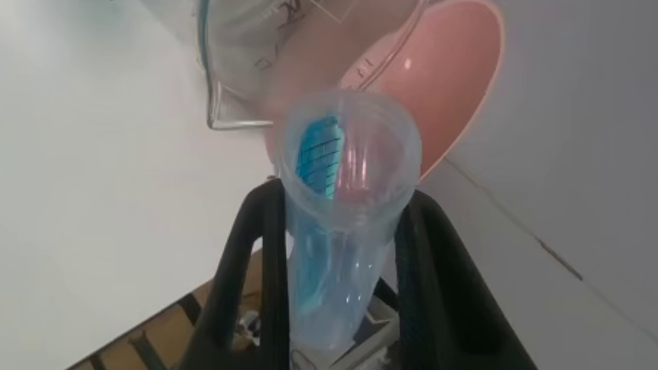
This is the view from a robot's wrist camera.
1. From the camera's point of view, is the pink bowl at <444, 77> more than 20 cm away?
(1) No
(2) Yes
(2) Yes
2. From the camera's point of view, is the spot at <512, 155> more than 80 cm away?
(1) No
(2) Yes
(1) No
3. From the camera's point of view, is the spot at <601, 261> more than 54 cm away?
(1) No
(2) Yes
(1) No
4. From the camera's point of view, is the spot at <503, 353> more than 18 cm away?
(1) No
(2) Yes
(1) No
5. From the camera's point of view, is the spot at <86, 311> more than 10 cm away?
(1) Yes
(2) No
(1) Yes
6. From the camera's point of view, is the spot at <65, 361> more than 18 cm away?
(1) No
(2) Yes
(2) Yes
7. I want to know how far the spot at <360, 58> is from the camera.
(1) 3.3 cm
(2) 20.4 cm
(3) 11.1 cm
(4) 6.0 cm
(2) 20.4 cm
